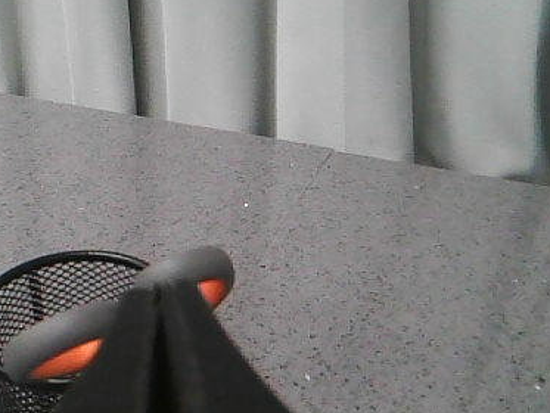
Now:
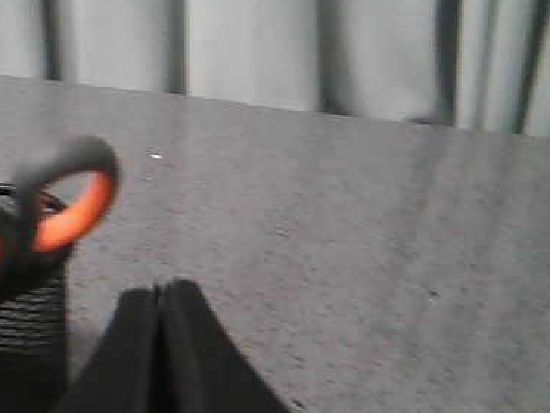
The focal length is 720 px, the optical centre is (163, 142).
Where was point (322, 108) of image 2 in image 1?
[414, 158]
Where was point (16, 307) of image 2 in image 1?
hidden
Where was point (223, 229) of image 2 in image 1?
[317, 290]
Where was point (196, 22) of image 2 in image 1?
[289, 67]
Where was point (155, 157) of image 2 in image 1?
[245, 205]
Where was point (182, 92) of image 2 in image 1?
[269, 133]
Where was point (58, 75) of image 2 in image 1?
[145, 110]
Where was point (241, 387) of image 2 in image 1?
on the gripper
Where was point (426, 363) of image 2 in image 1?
out of view
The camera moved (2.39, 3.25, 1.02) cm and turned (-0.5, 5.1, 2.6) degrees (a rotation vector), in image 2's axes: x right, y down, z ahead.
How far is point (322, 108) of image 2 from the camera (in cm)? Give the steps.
Same point in image 1: (414, 158)
Lens distortion: small
Corrected for the turn = (414, 158) rotated by (0.5, -5.1, -2.6) degrees = (344, 142)
Parallax in y = 142 - 108 = 34 px
Pixels from centre = 142 - 142 = 0 px
Depth = (focal length × move down - pixels from centre × move ahead) / parallax = (720 × 3.25 - 0 × 1.02) / 34 = (2340 - 0) / 34 = 2340 / 34 = 68.8 cm
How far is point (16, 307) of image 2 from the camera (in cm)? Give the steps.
Same point in image 1: hidden, so can't triangulate
Depth by eye ≈ 26.3 cm
